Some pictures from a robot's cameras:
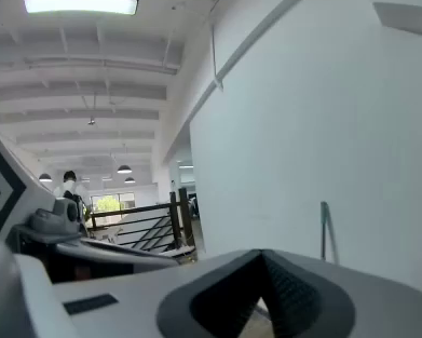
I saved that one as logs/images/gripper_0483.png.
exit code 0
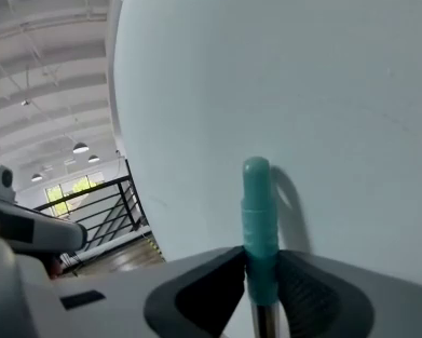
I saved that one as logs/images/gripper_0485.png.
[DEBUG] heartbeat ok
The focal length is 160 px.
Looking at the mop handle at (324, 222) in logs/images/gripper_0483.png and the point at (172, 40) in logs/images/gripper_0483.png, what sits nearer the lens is the mop handle at (324, 222) in logs/images/gripper_0483.png.
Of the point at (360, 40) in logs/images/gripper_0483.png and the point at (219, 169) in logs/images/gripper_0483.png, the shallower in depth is the point at (360, 40) in logs/images/gripper_0483.png.
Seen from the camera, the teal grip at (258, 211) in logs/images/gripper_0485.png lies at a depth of 9.4 centimeters.
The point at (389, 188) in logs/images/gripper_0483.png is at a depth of 32.3 centimeters.
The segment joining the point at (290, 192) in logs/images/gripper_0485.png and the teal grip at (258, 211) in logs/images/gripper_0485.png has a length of 2.4 centimeters.
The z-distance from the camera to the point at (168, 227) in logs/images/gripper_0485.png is 55.9 centimeters.
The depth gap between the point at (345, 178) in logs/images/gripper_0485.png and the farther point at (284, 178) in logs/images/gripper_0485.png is 3.4 centimeters.
